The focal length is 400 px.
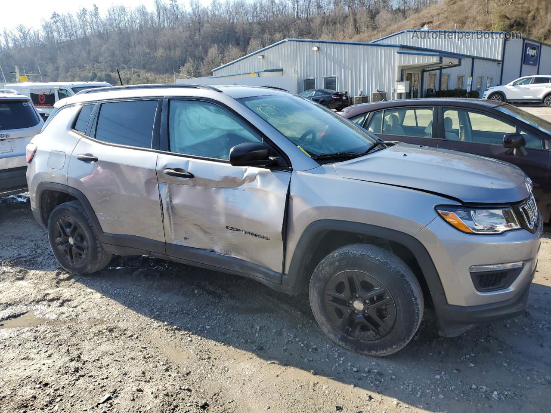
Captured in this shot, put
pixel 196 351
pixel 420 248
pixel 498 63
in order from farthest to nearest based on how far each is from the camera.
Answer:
1. pixel 498 63
2. pixel 196 351
3. pixel 420 248

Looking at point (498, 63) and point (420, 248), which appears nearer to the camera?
point (420, 248)

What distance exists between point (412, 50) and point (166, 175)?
91.2 feet

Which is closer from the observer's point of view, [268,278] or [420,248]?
[420,248]

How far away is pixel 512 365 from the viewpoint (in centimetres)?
265

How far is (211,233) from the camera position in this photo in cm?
310

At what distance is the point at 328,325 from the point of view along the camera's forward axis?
2.82 meters

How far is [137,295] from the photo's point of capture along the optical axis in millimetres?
3727

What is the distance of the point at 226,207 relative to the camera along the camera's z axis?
2.95m

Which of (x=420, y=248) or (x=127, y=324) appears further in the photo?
(x=127, y=324)

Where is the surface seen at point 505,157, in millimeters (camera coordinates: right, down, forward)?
(2784, -596, 4895)

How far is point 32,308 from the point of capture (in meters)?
3.56

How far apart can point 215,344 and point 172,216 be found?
3.44ft

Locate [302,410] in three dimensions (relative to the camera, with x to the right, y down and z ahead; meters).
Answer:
(0.16, 1.18, 2.33)

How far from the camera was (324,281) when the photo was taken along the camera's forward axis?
107 inches

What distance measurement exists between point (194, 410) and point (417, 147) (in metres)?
2.66

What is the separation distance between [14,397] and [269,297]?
194cm

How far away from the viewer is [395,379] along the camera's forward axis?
2564 millimetres

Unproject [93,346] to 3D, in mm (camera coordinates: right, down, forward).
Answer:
(-1336, 1024, 2965)

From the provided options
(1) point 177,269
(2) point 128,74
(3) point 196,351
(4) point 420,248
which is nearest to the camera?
(4) point 420,248

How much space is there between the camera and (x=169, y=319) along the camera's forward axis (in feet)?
10.9

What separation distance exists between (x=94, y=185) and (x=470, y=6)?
78482 mm

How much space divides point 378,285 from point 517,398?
101 cm
